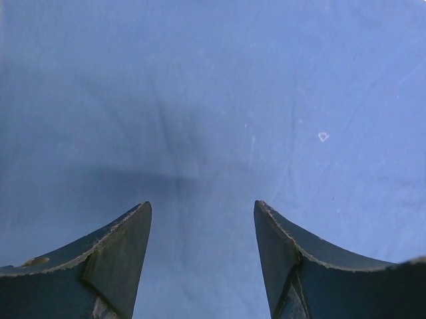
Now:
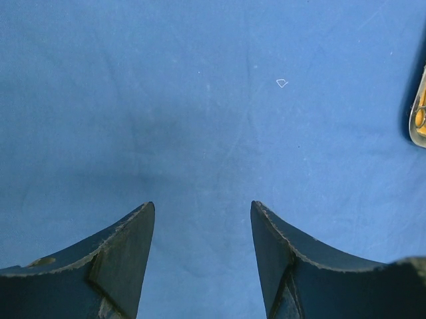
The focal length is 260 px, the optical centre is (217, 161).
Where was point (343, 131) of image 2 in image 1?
[377, 183]
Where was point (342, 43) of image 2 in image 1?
[382, 98]
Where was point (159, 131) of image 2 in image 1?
[203, 183]
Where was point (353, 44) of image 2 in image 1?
[393, 99]
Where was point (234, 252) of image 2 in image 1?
[262, 302]
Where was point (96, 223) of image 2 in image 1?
hidden
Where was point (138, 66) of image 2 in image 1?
[190, 119]
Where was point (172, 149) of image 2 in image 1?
[214, 200]
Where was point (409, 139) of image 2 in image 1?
out of view
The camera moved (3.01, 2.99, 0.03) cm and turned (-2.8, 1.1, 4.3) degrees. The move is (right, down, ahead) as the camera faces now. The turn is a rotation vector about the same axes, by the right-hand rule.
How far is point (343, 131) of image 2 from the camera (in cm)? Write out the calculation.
Same point in image 1: (377, 183)
Lens distortion: small
Corrected for the turn = (377, 183) rotated by (2.8, -1.1, -4.3) degrees = (371, 158)
Parallax in x = 371 - 343 = 28 px
Pixels from centre = 371 - 217 = 154 px
Depth = (focal length × move right - pixels from centre × move ahead) / parallax = (260 × 3.01 - 154 × 0.03) / 28 = (782.6 - 4.62) / 28 = 777.98 / 28 = 27.8 cm
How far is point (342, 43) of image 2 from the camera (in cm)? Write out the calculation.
Same point in image 1: (382, 98)
Lens distortion: small
Corrected for the turn = (382, 98) rotated by (2.8, -1.1, -4.3) degrees = (372, 73)
Parallax in x = 372 - 342 = 30 px
Pixels from centre = 372 - 217 = 155 px
Depth = (focal length × move right - pixels from centre × move ahead) / parallax = (260 × 3.01 - 155 × 0.03) / 30 = (782.6 - 4.65) / 30 = 777.95 / 30 = 25.9 cm
